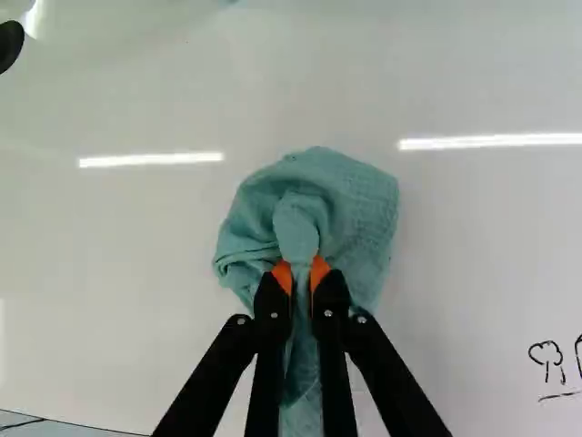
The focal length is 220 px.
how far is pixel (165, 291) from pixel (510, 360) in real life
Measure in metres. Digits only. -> 0.346
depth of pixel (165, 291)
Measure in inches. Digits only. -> 9.3
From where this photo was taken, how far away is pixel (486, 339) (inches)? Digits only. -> 7.7
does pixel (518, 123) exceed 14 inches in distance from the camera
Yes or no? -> no
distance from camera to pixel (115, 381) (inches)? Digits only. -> 9.3
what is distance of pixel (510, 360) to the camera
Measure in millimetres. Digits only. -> 192
